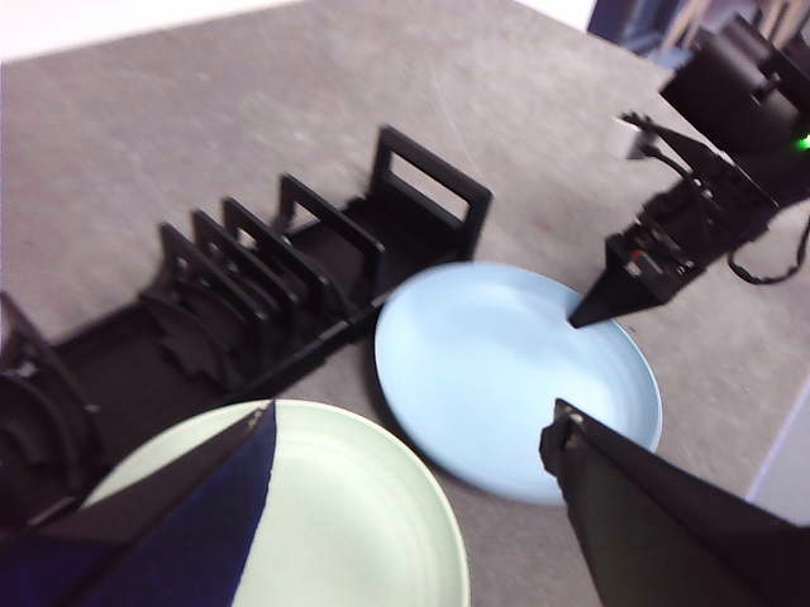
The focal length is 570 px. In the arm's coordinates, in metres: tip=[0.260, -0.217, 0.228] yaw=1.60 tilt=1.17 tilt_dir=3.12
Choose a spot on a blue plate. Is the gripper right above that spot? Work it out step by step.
Blue plate: at (479, 348)
Going straight down, the gripper lands: below the image
Error right in the image ≈ 0.074 m
Error up in the image ≈ 0.216 m
Image right, in the arm's axes = (cos(yaw), sin(yaw)) = (cos(1.60), sin(1.60)) = (-0.029, 1.000)
Image up, in the arm's axes = (-sin(yaw), cos(yaw)) = (-1.000, -0.029)
Move = error right × image right + error up × image up = 0.074 × (-0.029, 1.000) + 0.216 × (-1.000, -0.029) = (-0.218, 0.068) m
Target = tip + move = (0.260, -0.217) + (-0.218, 0.068) = (0.042, -0.149) m
Distance to move = √((-0.218)² + 0.068²) = 0.228 m
Lined up (within 0.02 m)? 0.228 ≥ 0.02, so no
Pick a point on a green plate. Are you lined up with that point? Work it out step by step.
Green plate: at (358, 530)
Going straight down, the gripper lands: below the image
Error right in the image ≈ -0.007 m
Error up in the image ≈ 0.072 m
Image right, in the arm's axes = (cos(yaw), sin(yaw)) = (cos(1.60), sin(1.60)) = (-0.029, 1.000)
Image up, in the arm's axes = (-sin(yaw), cos(yaw)) = (-1.000, -0.029)
Move = error right × image right + error up × image up = -0.007 × (-0.029, 1.000) + 0.072 × (-1.000, -0.029) = (-0.072, -0.009) m
Target = tip + move = (0.260, -0.217) + (-0.072, -0.009) = (0.188, -0.226) m
Distance to move = √((-0.072)² + (-0.009)²) = 0.073 m
Lined up (within 0.02 m)? 0.073 ≥ 0.02, so no
